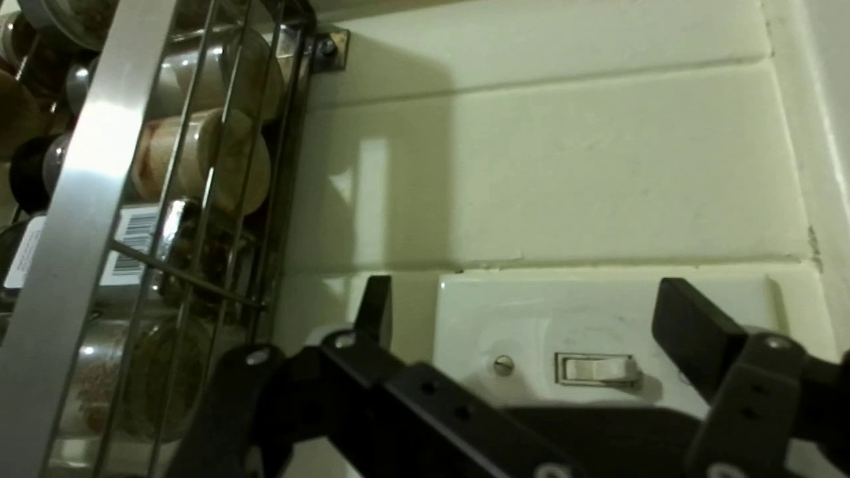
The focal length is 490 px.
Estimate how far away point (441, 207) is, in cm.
20.7
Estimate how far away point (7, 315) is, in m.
0.176
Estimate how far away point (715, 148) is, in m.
0.189
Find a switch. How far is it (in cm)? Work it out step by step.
Position in the image: (597, 370)
Edge pixels: (554, 368), (641, 372)
Apparent size = √((641 − 554)² + (372 − 368)²) = 87 px
True size ≈ 2.8 cm
Depth = focal length × true size / apparent size = 490 × 2.8 / 87 = 15.8 cm
